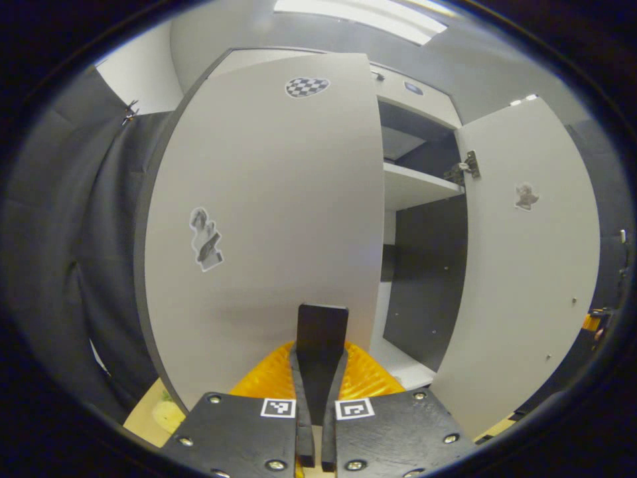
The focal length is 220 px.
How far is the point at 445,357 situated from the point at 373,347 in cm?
24.3

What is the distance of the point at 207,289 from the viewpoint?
193mm

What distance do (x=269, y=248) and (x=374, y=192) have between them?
0.332 feet

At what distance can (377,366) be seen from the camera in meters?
0.09

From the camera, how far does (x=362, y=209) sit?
167mm

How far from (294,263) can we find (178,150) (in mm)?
209

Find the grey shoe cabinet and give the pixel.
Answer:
(417,90)

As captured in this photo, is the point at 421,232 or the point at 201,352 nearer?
the point at 201,352

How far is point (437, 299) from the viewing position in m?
0.39

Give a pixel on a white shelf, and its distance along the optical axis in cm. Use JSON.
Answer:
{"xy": [417, 186], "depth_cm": 33.3}

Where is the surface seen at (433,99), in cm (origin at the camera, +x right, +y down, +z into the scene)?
(26.4, -36.2, 32.7)

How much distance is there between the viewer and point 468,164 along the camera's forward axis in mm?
311

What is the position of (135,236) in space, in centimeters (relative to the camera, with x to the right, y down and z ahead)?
(-22.1, -0.5, 18.4)

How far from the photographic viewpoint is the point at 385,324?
1.916ft

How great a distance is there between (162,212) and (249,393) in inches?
9.00

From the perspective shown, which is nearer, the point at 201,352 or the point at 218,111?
the point at 201,352

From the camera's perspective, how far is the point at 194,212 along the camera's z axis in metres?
0.20

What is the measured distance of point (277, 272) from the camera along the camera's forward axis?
0.17 m
